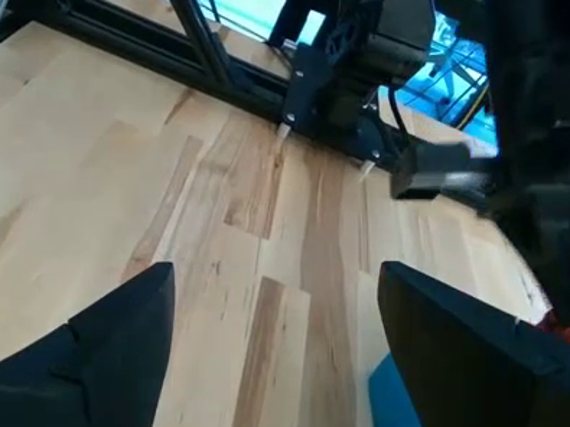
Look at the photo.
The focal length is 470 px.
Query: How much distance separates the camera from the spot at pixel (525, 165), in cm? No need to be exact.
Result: 26
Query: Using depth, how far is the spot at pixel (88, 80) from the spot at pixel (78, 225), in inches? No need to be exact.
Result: 8
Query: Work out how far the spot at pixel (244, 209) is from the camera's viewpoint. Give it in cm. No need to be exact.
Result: 43
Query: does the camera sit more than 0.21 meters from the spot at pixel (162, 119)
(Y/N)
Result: Y.
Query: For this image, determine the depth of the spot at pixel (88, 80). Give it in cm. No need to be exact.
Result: 46
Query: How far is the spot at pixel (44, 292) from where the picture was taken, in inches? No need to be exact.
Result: 12
